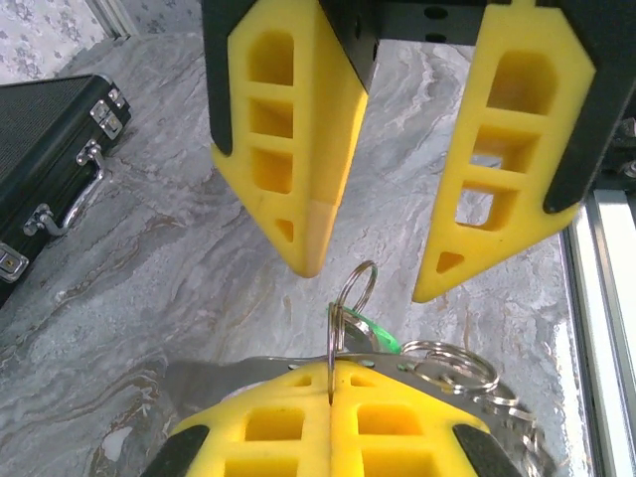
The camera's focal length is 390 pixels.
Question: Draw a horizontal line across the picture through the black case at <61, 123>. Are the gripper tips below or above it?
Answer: In the picture, the gripper tips are below the black case at <61, 123>.

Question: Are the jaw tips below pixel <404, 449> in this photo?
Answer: No.

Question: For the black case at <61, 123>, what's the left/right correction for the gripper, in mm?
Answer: Roughly 281 millimeters to the left for the black case at <61, 123>.

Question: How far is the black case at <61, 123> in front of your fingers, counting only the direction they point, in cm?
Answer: 34.7 centimeters ahead.

